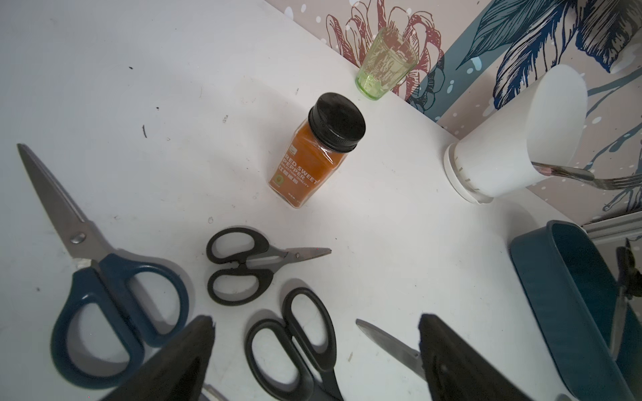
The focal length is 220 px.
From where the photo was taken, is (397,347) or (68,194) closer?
(68,194)

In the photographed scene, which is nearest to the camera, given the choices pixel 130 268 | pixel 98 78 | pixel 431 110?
pixel 130 268

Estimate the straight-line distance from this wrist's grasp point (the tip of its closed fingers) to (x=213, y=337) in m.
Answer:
0.05

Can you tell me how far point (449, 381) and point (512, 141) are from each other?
34.8cm

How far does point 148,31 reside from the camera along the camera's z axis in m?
0.25

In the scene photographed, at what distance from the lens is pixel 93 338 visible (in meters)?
0.14

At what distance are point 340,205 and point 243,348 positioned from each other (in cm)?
16.2

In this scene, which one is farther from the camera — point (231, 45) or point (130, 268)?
point (231, 45)

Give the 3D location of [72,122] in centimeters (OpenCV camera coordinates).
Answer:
(-19.8, -5.6, 18.1)

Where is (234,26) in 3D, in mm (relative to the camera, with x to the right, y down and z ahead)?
(-116, -222, 314)

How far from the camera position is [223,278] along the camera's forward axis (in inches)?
7.26

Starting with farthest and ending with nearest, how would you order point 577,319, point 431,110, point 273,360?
point 431,110 → point 577,319 → point 273,360

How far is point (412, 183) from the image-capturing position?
0.35 metres

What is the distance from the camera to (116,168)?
7.17 inches

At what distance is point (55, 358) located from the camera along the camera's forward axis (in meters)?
0.12

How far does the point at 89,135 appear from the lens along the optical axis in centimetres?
18.3

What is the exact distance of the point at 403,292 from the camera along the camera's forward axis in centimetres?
25.8

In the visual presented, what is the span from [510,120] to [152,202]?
438 mm

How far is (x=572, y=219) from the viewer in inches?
25.20

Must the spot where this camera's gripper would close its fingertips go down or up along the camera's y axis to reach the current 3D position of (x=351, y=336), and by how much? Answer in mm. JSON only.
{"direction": "down", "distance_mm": 72}

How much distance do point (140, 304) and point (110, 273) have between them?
0.03 m

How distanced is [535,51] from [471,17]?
0.13 m

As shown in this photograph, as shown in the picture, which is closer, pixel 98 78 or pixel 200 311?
pixel 200 311

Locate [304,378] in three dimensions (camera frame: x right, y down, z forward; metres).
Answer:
(-0.010, 0.132, 0.174)

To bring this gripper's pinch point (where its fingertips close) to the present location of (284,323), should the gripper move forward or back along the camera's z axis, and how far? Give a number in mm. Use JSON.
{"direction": "forward", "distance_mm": 95}

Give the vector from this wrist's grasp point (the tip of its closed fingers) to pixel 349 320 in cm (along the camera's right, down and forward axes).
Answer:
(3.1, 6.1, 12.1)

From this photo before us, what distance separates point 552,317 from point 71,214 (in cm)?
53.2
